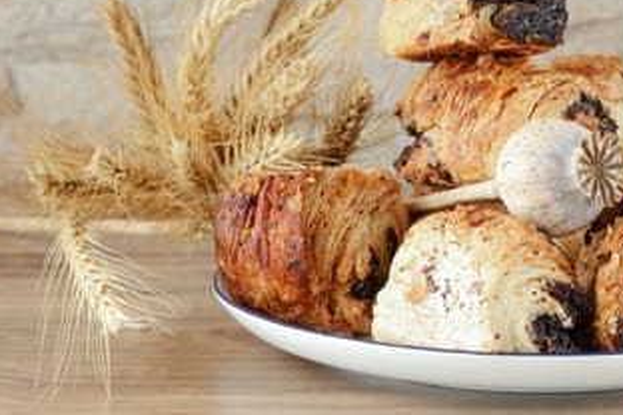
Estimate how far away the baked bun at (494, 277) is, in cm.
87.3
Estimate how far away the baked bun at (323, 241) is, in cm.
92.7
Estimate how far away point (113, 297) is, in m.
1.01
